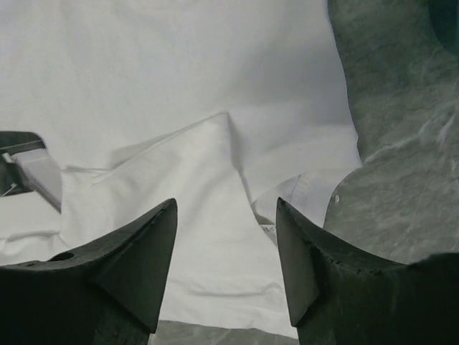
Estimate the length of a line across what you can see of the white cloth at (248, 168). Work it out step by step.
Actual size ≈ 22.8 cm
Opposite edges: (65, 168), (353, 168)
Size in the image = 353 - 65 = 288 px
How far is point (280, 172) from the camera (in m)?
0.23
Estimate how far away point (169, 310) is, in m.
0.32
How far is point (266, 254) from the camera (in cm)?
27.1
